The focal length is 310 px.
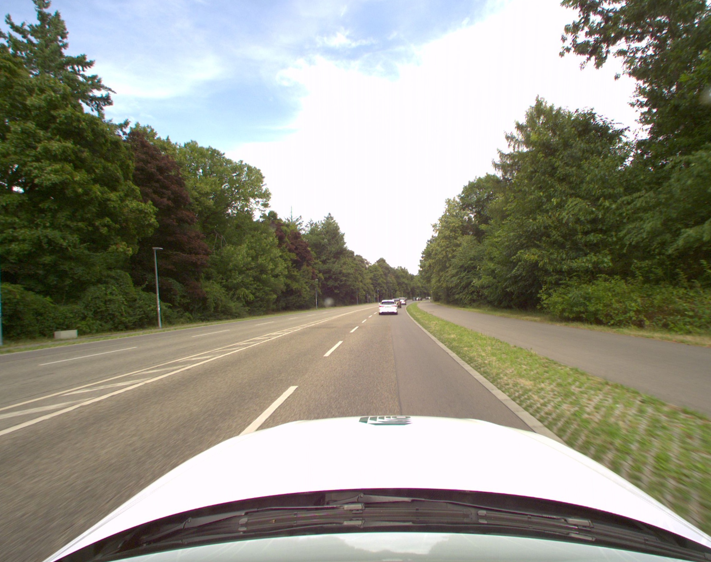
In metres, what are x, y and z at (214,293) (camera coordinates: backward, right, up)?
(-28.34, -12.09, -1.18)

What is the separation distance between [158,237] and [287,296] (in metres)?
22.0

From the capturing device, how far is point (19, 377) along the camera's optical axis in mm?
7161

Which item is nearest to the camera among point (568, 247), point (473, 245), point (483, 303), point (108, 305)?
point (568, 247)

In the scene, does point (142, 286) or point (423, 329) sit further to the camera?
point (142, 286)

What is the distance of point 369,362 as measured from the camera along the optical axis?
7.47 meters

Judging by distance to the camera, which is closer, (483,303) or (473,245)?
(483,303)

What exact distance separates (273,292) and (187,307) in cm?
1363

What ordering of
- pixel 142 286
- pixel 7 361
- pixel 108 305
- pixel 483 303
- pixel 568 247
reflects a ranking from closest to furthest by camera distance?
pixel 7 361 < pixel 568 247 < pixel 108 305 < pixel 142 286 < pixel 483 303

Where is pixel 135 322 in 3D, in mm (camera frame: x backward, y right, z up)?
(-22135, -14525, -2806)

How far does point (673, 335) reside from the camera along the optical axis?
811cm

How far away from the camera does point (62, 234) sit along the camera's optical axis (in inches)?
707

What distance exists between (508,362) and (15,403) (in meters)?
8.63

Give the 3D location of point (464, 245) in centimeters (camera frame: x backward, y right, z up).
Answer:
(-3733, 1332, 414)

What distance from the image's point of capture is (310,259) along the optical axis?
195ft

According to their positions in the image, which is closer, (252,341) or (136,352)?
(136,352)

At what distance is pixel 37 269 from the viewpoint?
17.6 meters

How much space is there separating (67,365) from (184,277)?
20.3 metres

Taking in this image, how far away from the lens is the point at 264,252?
128 feet

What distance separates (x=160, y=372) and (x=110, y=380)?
0.84m

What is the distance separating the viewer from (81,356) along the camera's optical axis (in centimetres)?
987

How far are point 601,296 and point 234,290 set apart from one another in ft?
105

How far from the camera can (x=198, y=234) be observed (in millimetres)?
28573
